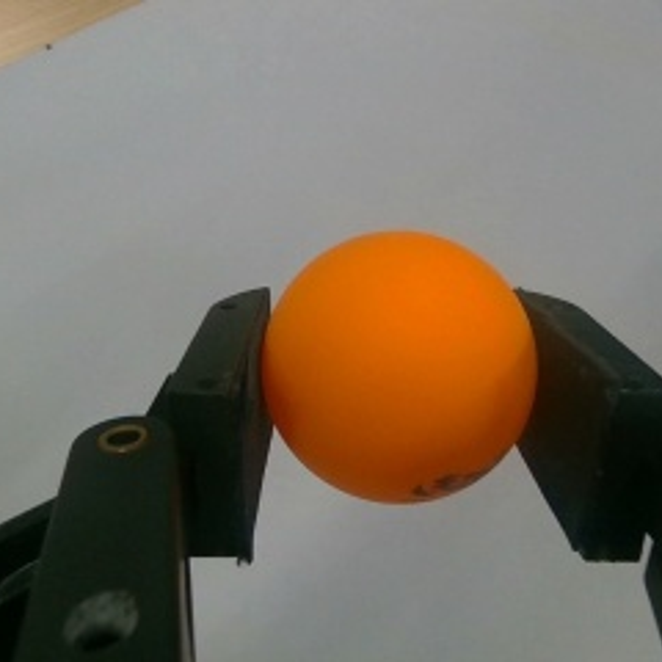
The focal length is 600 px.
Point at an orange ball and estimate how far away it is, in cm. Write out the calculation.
Location: (398, 343)
Edges: (263, 366), (536, 366)
Size in pixels = 536 − 263 = 273 px
Actual size ≈ 4.0 cm
Distance from the camera = focal length × actual size / size in pixels = 600 × 4.0 / 273 = 8.8 cm
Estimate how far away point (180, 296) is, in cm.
25.8
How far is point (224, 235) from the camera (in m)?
0.27
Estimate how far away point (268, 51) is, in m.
0.33
